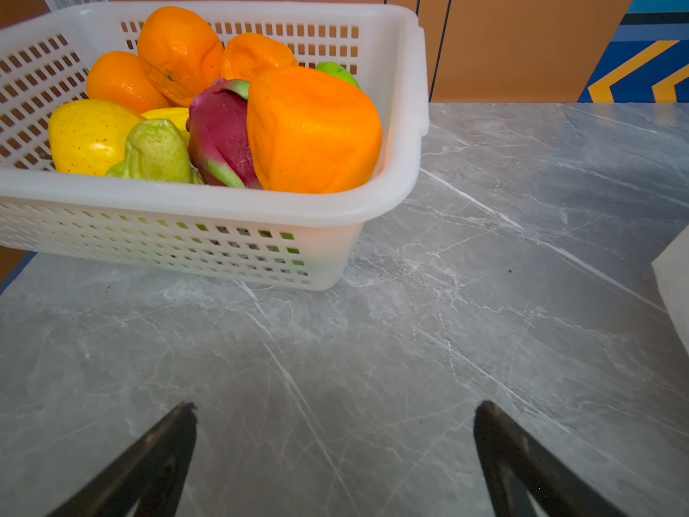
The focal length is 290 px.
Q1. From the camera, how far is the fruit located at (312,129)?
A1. 12.7 centimetres

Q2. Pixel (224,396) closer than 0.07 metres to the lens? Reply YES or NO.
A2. NO

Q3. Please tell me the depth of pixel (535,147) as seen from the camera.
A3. 31.2 centimetres

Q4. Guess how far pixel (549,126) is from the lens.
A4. 33.9 centimetres

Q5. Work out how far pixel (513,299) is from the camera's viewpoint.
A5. 20.0 centimetres

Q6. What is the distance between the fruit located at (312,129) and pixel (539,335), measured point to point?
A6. 17.6 centimetres

